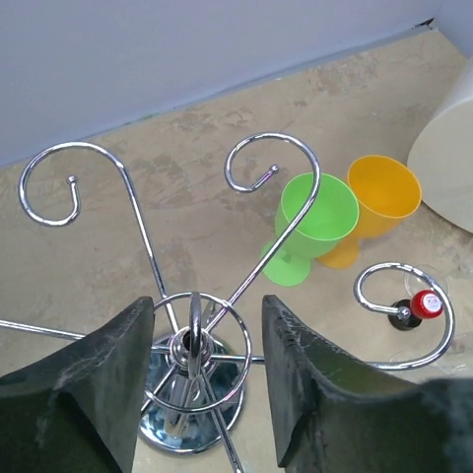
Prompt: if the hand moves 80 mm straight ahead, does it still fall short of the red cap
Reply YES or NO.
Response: YES

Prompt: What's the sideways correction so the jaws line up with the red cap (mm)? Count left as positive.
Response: -253

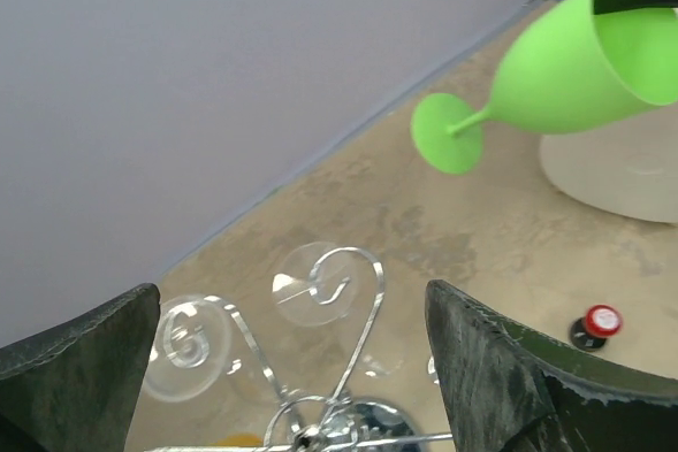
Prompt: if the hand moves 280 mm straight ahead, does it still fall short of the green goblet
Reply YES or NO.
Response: NO

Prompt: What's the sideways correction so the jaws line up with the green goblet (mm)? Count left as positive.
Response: -153

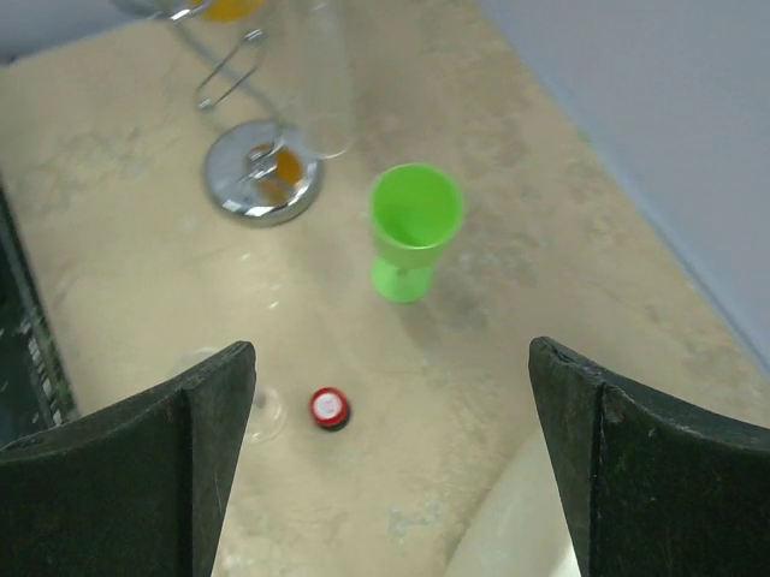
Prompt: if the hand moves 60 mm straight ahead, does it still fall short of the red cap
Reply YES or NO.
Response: YES

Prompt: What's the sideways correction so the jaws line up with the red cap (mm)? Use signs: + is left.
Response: 57

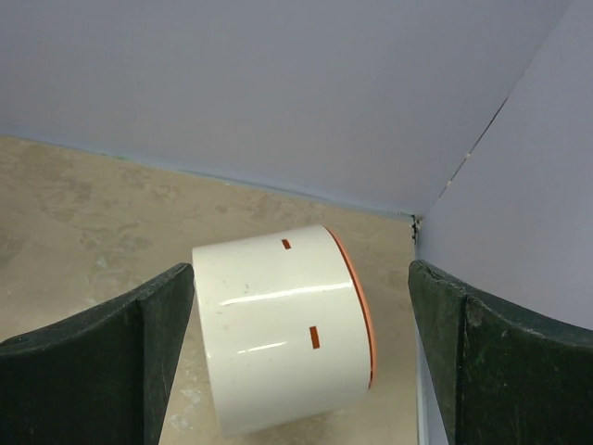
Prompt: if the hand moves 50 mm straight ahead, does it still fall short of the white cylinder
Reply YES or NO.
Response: YES

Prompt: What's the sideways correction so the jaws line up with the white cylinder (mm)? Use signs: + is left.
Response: 14

